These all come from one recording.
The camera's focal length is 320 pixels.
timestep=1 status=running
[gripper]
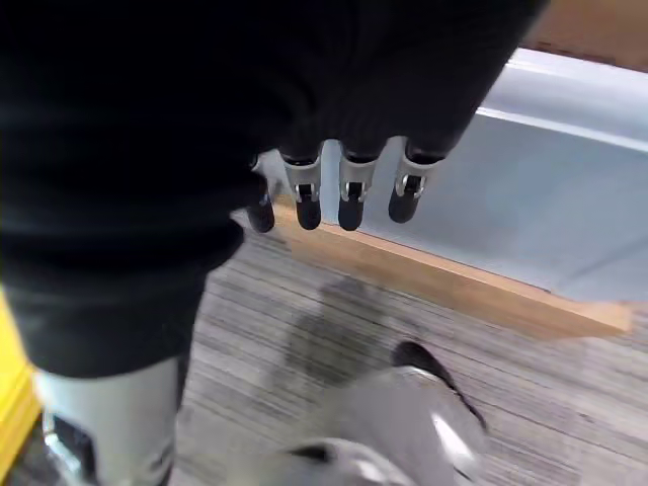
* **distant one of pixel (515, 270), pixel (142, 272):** pixel (515, 270)
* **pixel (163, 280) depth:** 6 cm
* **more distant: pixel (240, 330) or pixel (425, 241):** pixel (240, 330)
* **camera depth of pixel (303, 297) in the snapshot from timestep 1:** 60 cm
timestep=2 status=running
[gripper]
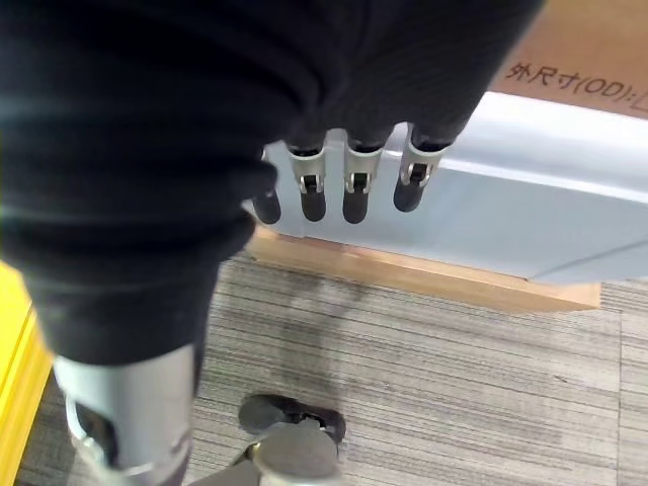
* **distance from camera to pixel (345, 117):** 11 cm
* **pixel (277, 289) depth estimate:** 57 cm
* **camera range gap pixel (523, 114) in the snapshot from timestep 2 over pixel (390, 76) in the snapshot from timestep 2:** 9 cm
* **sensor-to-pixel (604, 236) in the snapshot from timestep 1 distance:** 25 cm
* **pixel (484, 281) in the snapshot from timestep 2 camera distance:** 39 cm
